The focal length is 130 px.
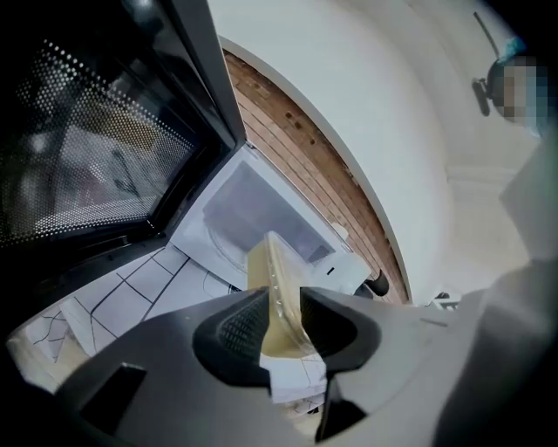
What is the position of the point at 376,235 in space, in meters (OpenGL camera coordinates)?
(0.774, -0.099, -0.925)

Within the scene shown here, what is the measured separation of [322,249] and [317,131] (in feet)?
2.19

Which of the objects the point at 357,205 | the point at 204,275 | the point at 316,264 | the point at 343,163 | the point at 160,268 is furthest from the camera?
the point at 357,205

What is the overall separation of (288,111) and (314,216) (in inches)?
26.44

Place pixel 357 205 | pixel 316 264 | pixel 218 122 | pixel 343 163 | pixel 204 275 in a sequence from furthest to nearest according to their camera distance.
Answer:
1. pixel 357 205
2. pixel 343 163
3. pixel 316 264
4. pixel 204 275
5. pixel 218 122

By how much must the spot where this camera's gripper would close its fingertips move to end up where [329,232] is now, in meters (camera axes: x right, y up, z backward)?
(0.097, 0.033, -0.162)

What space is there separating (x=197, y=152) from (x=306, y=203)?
19.4cm

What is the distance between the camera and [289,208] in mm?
250

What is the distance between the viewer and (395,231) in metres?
0.79

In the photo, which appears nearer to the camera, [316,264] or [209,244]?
[209,244]

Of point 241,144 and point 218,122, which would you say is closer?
point 218,122

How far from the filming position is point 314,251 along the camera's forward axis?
352 millimetres

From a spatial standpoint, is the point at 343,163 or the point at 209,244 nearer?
the point at 209,244

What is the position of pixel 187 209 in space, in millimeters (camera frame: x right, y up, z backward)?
(-151, 21, -187)

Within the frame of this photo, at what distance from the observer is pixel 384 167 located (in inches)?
24.53

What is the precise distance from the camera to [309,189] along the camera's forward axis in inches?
28.24

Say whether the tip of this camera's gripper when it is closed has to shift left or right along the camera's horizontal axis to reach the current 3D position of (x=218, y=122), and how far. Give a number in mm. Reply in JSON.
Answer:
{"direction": "left", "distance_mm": 70}

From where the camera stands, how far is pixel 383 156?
60.2cm

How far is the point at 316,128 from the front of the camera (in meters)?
0.63

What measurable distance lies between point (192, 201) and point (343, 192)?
0.81 m

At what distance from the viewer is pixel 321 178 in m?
0.72

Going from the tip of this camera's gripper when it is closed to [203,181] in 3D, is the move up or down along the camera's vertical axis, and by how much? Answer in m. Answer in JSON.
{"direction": "up", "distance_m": 0.114}

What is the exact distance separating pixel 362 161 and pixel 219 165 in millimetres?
712

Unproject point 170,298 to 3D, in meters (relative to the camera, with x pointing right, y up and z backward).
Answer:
(-0.163, -0.111, -0.145)

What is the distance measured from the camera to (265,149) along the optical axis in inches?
24.26

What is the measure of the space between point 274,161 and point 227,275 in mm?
581

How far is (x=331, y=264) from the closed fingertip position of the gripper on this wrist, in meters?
0.23
